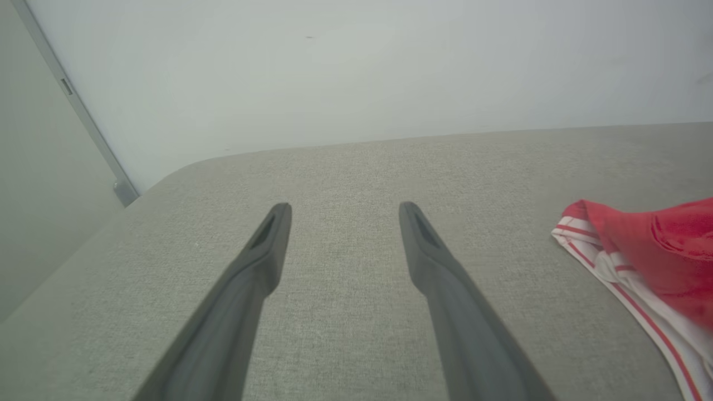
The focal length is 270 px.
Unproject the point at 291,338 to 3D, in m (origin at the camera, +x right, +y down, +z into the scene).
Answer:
(-0.046, 0.105, 0.193)

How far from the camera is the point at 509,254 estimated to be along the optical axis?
0.741 feet

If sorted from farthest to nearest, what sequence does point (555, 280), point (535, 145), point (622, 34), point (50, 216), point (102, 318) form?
point (50, 216) → point (622, 34) → point (535, 145) → point (102, 318) → point (555, 280)

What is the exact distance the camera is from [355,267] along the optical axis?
23.6 centimetres

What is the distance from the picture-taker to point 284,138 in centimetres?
69.4

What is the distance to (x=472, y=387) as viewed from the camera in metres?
0.06

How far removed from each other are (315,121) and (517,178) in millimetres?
477

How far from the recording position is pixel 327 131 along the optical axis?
2.207 ft

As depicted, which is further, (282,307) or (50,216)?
(50,216)

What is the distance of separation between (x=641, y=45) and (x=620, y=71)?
0.06 m

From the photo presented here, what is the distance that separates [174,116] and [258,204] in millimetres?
531

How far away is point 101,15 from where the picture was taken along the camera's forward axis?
557 millimetres

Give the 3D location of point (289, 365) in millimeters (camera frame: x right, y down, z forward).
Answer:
(-44, 116, 179)

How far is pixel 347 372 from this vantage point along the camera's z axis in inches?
6.79

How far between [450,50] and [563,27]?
221 mm

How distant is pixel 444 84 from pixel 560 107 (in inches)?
10.71

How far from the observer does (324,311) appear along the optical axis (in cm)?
20.7

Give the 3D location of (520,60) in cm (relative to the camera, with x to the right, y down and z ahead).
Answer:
(34.2, -27.2, 55.6)

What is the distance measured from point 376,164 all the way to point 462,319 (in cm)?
33.2

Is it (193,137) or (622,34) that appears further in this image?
(193,137)

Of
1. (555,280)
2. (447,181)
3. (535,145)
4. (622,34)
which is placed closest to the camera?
(555,280)

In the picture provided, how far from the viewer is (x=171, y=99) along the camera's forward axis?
2.168ft

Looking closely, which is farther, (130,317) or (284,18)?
(284,18)
